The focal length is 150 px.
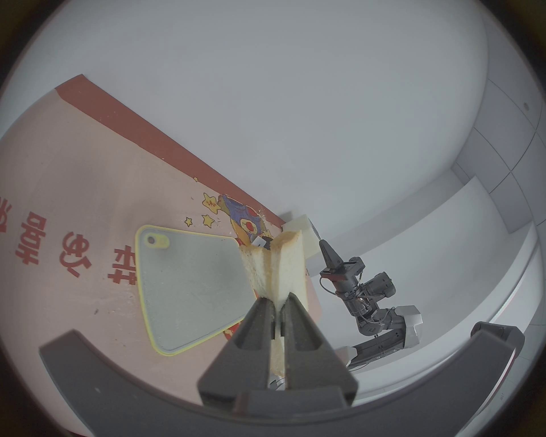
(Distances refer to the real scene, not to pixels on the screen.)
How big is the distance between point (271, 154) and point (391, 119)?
55.1 cm

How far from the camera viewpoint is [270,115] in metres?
0.378

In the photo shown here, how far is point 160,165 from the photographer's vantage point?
0.908ft

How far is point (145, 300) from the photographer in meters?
0.146

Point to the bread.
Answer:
(279, 268)

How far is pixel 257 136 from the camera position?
427 mm

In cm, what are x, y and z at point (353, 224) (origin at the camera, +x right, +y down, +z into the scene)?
(80.3, 6.8, 136.7)

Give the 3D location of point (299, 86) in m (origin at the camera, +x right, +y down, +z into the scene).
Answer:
(0.075, -0.354, 0.323)

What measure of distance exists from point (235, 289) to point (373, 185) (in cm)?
102.3

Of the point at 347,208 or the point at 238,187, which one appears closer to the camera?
the point at 238,187

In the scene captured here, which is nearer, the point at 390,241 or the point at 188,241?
the point at 188,241

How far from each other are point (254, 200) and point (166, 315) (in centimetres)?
54.8

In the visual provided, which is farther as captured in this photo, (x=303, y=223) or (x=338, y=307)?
(x=338, y=307)

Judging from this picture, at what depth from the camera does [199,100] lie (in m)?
0.285

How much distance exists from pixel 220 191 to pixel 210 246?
0.692ft

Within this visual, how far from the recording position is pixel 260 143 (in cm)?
45.2

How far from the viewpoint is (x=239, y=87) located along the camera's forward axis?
292mm

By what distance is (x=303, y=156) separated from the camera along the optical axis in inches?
21.51
